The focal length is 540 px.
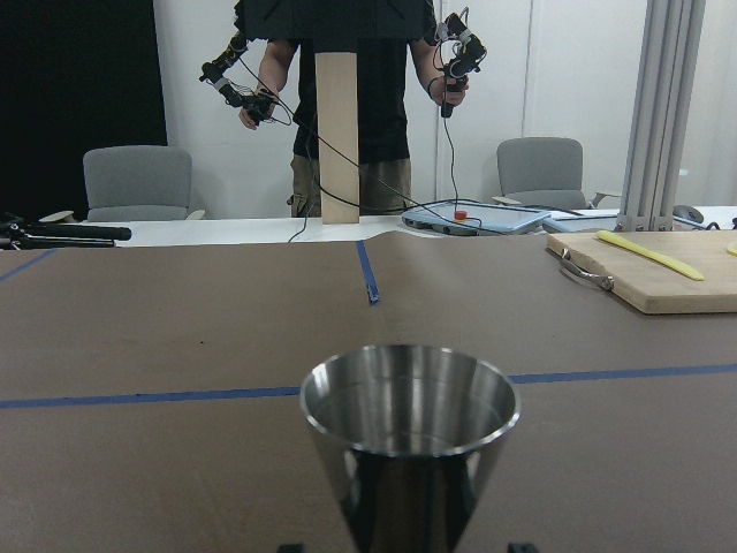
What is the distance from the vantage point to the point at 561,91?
101.63 inches

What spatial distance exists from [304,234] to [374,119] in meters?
0.544

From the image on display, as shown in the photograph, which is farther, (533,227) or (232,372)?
(533,227)

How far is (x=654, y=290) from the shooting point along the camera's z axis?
47.2 cm

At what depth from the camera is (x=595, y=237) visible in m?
0.658

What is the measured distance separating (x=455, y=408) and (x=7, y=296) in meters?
0.549

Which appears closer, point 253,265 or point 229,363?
point 229,363

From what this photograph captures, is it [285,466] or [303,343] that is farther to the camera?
[303,343]

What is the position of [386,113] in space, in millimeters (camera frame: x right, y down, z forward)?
(51, -494, 1593)

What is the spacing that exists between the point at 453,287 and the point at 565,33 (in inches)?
95.39

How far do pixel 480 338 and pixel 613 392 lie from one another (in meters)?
0.110

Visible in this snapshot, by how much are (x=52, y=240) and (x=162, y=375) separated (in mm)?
681

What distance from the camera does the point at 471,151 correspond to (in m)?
2.621

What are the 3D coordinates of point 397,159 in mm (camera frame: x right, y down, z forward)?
(90, -379, 1690)

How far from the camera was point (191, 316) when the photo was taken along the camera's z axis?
1.571 ft

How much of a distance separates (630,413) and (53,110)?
8.342ft

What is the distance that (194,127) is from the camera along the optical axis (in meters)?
2.441

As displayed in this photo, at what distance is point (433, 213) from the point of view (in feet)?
4.188

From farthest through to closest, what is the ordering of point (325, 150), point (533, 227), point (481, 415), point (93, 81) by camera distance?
point (93, 81)
point (325, 150)
point (533, 227)
point (481, 415)

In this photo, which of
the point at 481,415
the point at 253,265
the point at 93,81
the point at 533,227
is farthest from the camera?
the point at 93,81

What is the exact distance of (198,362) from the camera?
392mm

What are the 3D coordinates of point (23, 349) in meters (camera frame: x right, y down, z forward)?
(-0.268, 0.054, 0.414)

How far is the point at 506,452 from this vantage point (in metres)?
0.288
